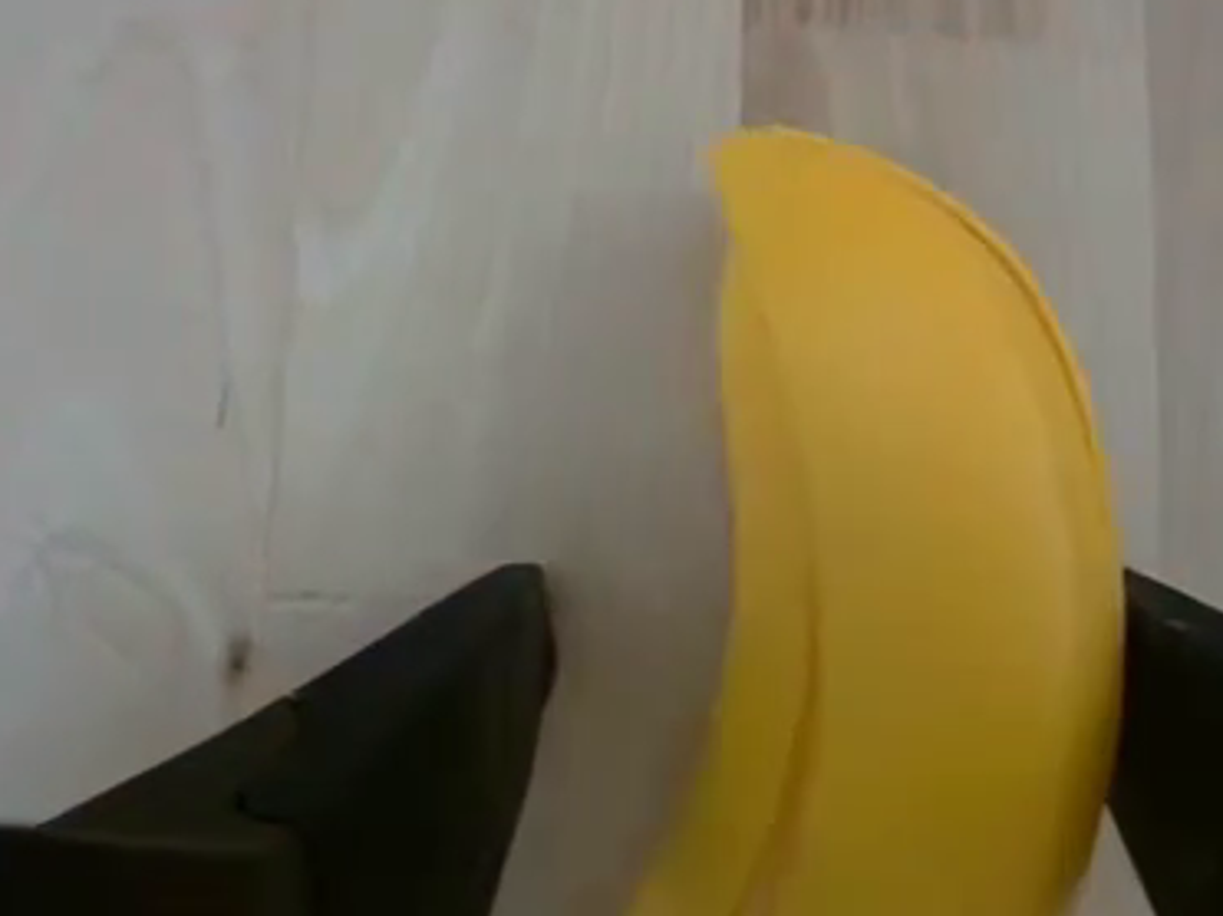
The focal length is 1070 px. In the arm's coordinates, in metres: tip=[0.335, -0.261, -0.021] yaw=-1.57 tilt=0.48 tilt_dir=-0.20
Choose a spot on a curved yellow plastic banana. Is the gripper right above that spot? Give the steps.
Curved yellow plastic banana: pixel (898, 581)
Spot straight below the gripper: (777, 612)
Gap right in the image ≈ 0.006 m
Gap up in the image ≈ 0.003 m
Image right, in the arm's axes = (cos(yaw), sin(yaw)) = (cos(-1.57), sin(-1.57)) = (0.001, -1.000)
Image up, in the arm's axes = (-sin(yaw), cos(yaw)) = (1.000, 0.001)
Move = gap right * image right + gap up * image up = 0.006 * (0.001, -1.000) + 0.003 * (1.000, 0.001) = (0.003, -0.006) m
New position = tip + move = (0.335, -0.261) + (0.003, -0.006) = (0.338, -0.267) m
Distance to move = sqrt(0.003^2 + (-0.006)^2) = 0.007 m
Lined up (within 0.02 m)? 0.007 < 0.02, so yes
